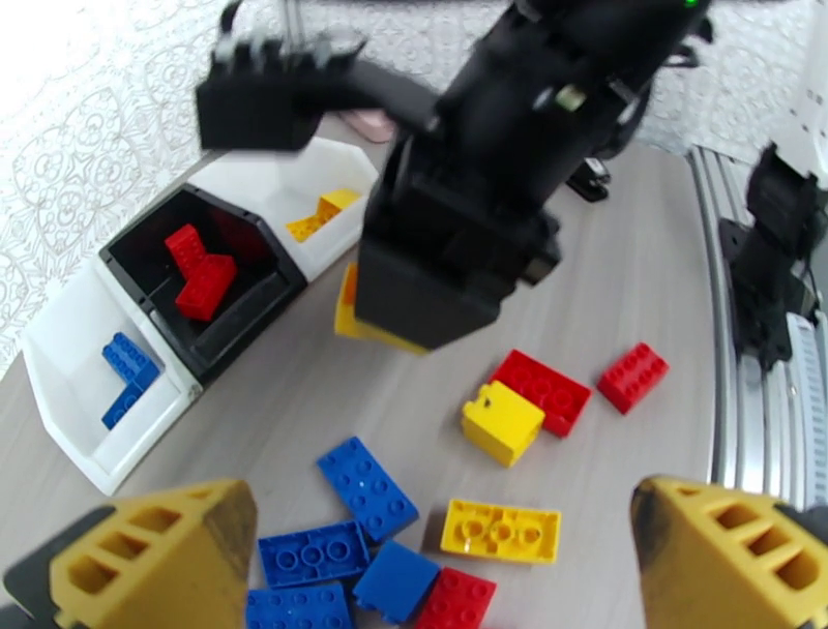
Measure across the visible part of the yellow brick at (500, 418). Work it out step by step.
True size ≈ 4.0 cm
Edges: (480, 447), (518, 395)
Size in the image = √((518 - 480)² + (447 - 395)²) = 64 px
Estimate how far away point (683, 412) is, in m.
0.272
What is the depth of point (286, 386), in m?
0.302
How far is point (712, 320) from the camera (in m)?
0.328
